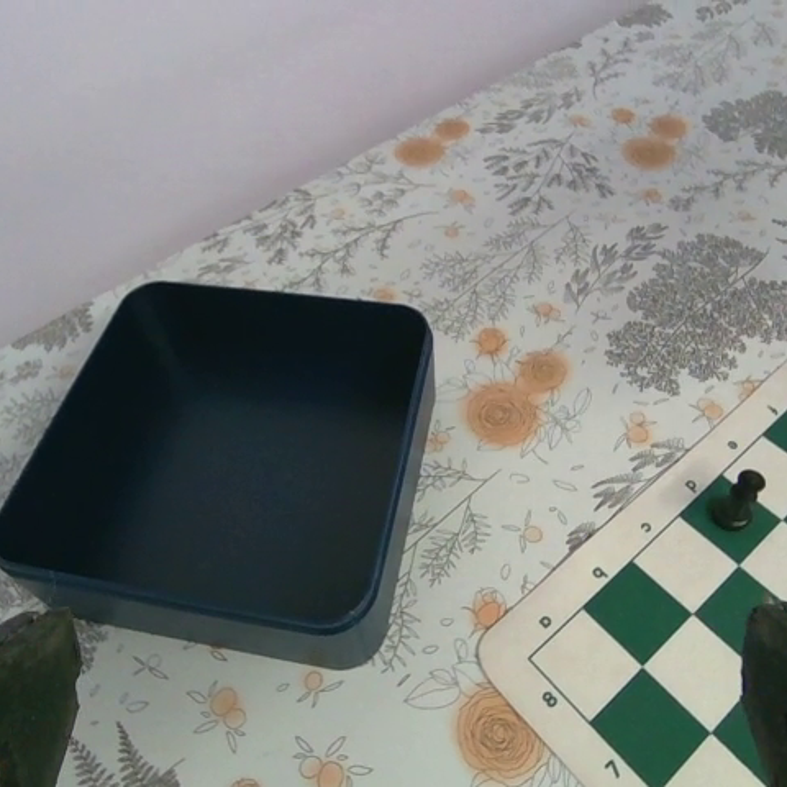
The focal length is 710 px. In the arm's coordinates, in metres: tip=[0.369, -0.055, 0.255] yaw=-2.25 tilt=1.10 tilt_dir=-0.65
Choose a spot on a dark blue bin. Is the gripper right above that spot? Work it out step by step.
Dark blue bin: pixel (204, 517)
Where the gripper would land: below the image
Offset right in the image ≈ -0.126 m
Offset up in the image ≈ 0.156 m
Image right, in the arm's axes = (cos(yaw), sin(yaw)) = (cos(-2.25), sin(-2.25)) = (-0.628, -0.778)
Image up, in the arm's axes = (-sin(yaw), cos(yaw)) = (0.778, -0.628)
Move = offset right · image right + offset up · image up = -0.126 · (-0.628, -0.778) + 0.156 · (0.778, -0.628) = (0.200, 0.000) m
Goal = tip + move = (0.369, -0.055) + (0.200, 0.000) = (0.569, -0.055) m
Distance to move = √(0.200² + 0.000²) = 0.200 m
Lined up (within 0.02 m)? 0.200 ≥ 0.02, so no
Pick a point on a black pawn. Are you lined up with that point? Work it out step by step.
Black pawn: pixel (730, 509)
Where the gripper would land: below the image
Offset right in the image ≈ 0.149 m
Offset up in the image ≈ 0.141 m
Image right, in the arm's axes = (cos(yaw), sin(yaw)) = (cos(-2.25), sin(-2.25)) = (-0.628, -0.778)
Image up, in the arm's axes = (-sin(yaw), cos(yaw)) = (0.778, -0.628)
Move = offset right · image right + offset up · image up = 0.149 · (-0.628, -0.778) + 0.141 · (0.778, -0.628) = (0.016, -0.204) m
Goal = tip + move = (0.369, -0.055) + (0.016, -0.204) = (0.385, -0.259) m
Distance to move = √(0.016² + (-0.204)²) = 0.205 m
Lined up (within 0.02 m)? 0.205 ≥ 0.02, so no
